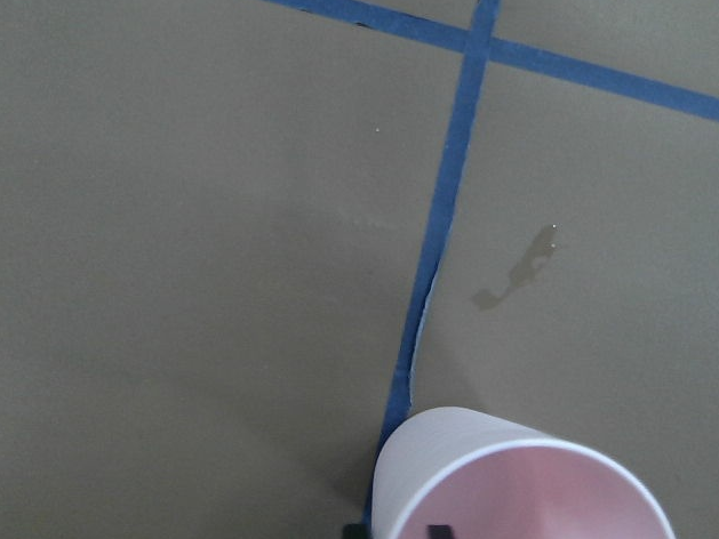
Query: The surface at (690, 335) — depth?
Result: 22.0 centimeters.
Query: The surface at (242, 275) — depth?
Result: 20.6 centimeters.
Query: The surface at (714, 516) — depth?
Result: 21.8 centimeters.
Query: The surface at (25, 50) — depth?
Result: 20.3 centimeters.
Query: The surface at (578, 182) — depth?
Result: 21.9 centimeters.
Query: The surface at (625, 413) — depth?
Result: 21.7 centimeters.
